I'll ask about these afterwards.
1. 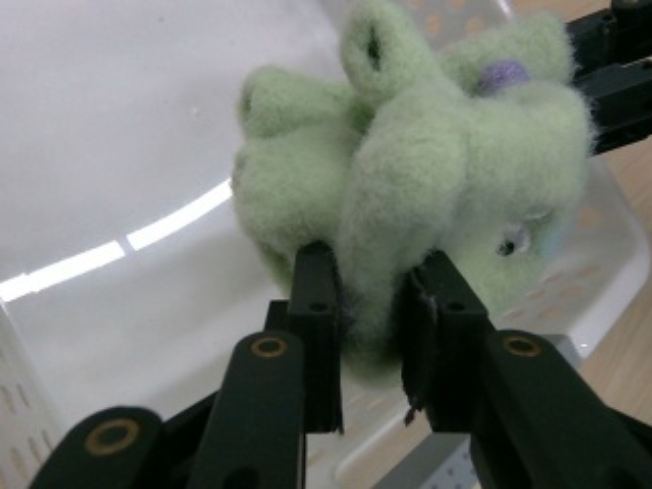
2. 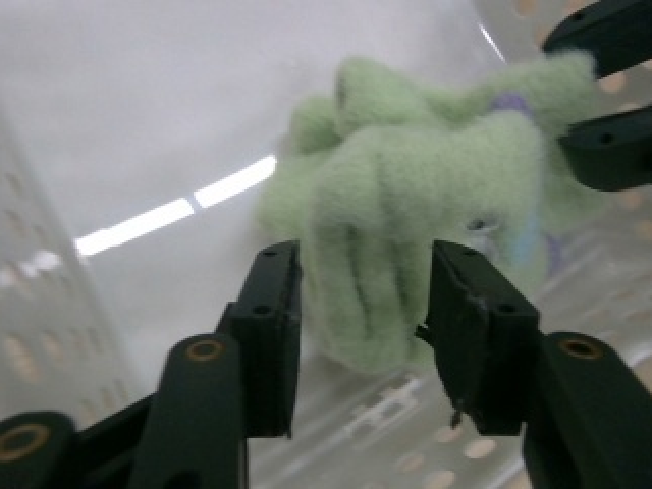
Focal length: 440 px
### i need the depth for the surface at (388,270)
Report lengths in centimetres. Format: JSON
{"result_cm": 12.4}

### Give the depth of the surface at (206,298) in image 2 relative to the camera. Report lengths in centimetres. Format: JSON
{"result_cm": 14.7}

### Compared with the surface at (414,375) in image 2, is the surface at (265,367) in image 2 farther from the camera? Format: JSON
{"result": false}

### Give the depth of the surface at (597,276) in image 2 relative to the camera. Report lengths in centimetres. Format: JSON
{"result_cm": 19.1}

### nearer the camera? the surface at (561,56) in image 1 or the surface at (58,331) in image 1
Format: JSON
{"result": "surface at (561,56) in image 1"}

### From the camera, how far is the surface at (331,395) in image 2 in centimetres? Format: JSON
{"result_cm": 15.3}

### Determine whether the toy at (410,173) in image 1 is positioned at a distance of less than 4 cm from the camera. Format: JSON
{"result": false}

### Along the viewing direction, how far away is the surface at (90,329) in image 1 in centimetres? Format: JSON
{"result_cm": 15.8}

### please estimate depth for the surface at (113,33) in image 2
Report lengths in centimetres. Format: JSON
{"result_cm": 15.2}

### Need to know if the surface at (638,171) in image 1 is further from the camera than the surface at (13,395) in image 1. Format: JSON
{"result": true}

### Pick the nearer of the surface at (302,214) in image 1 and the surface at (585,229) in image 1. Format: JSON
{"result": "surface at (302,214) in image 1"}

